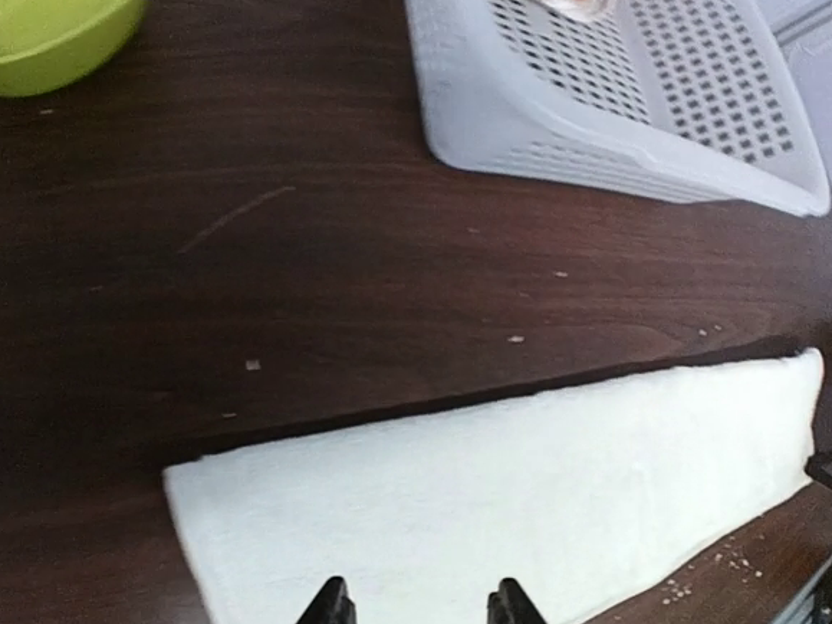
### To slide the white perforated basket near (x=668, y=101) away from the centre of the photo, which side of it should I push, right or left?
Left

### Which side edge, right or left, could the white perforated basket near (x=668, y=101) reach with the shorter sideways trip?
Right

